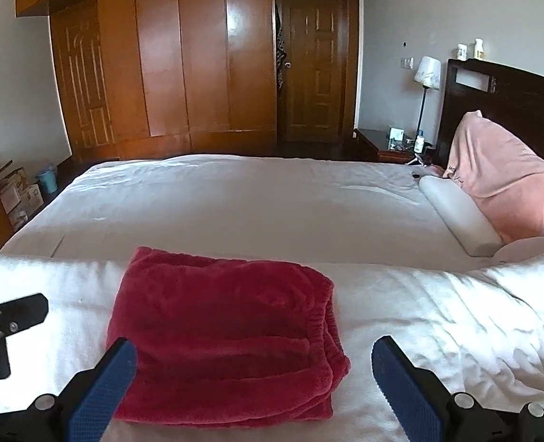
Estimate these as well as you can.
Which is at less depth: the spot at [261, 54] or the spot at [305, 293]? The spot at [305, 293] is closer.
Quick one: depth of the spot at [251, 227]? It's roughly 996 millimetres from the lens.
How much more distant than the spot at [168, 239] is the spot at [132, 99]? 1588 millimetres.
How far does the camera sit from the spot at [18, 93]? It's 2066 millimetres away.
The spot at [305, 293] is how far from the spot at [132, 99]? Around 2798 millimetres, point to point.
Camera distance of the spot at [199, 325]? Its depth is about 415 millimetres.
